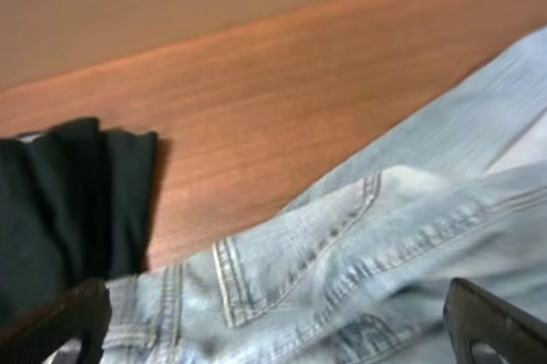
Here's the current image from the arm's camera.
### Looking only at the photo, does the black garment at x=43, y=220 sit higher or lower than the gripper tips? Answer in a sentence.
In the photo, the black garment at x=43, y=220 appears higher than the gripper tips.

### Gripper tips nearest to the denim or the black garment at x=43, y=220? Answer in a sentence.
Of the two candidates, the denim and the black garment, the one nearest the TCP is the denim.

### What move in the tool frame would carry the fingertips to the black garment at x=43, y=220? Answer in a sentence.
The TCP reaches the black garment at x=43, y=220 after a tool-frame translation of 18.5 cm to the left, 7.9 cm down and 15.3 cm forward.

